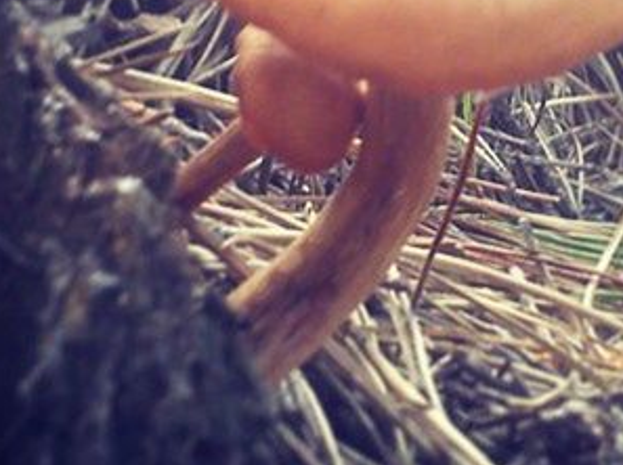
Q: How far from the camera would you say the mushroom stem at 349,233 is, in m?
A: Maybe 0.22 m.
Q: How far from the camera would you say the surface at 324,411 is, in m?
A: Maybe 0.23 m.
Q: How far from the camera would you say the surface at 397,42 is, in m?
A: Maybe 0.19 m.
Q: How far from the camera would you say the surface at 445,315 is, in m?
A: Maybe 0.25 m.
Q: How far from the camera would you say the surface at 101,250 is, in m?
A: Maybe 0.19 m.
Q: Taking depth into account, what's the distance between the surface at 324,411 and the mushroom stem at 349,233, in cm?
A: roughly 3 cm
